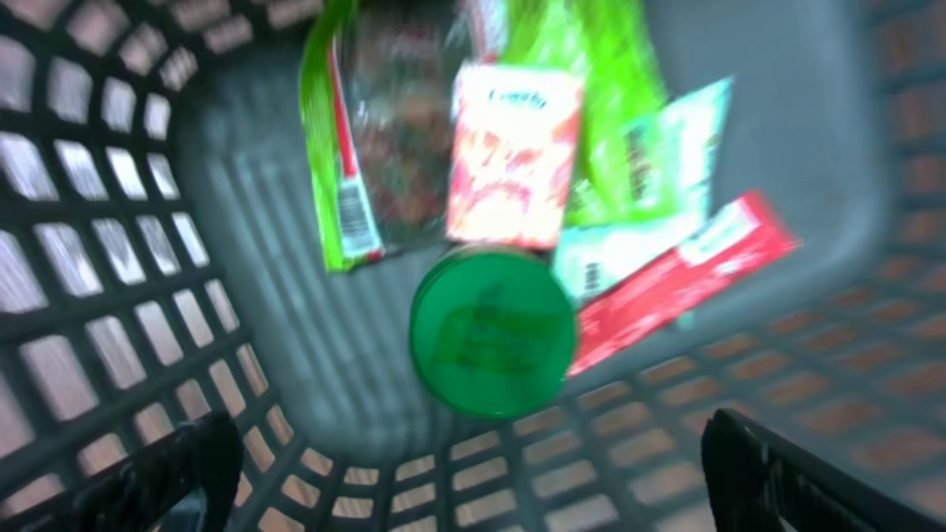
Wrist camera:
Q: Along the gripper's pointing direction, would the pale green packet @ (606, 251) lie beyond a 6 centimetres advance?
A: Yep.
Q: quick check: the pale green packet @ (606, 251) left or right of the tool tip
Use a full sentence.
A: For alignment with the pale green packet @ (606, 251), the direction of travel is right.
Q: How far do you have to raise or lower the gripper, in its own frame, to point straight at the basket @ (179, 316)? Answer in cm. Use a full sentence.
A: The gripper's vertical error to the basket @ (179, 316), expressed in its own frame, is 3.7 centimetres down.
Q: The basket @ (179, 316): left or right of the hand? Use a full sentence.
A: Relative to the gripper, the basket @ (179, 316) is on the left.
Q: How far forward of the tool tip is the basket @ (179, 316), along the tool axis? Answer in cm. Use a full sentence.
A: The forward distance from the fingertips along the tool axis to the basket @ (179, 316) is 10.4 centimetres.
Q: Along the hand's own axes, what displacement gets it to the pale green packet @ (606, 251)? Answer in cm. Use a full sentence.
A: In the end effector's frame, the offset from the fingertips to the pale green packet @ (606, 251) is 6.7 centimetres to the right, 2.7 centimetres down and 14.8 centimetres forward.
